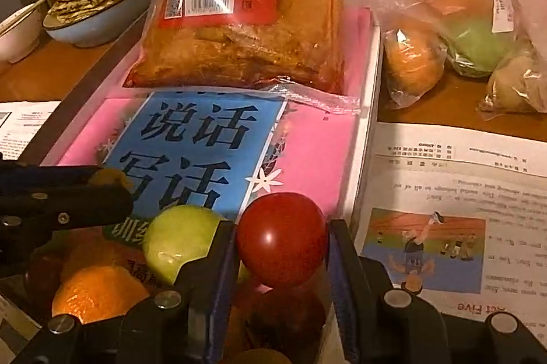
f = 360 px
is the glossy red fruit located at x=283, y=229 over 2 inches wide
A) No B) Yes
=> A)
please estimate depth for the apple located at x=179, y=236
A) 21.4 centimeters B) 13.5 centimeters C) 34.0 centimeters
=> B)
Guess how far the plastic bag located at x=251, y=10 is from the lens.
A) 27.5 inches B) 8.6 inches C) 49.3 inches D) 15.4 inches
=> B)
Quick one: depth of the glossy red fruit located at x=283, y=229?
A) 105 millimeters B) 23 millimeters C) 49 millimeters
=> A)
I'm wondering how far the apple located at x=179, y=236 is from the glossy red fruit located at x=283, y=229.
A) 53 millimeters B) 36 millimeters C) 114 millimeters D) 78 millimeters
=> A)
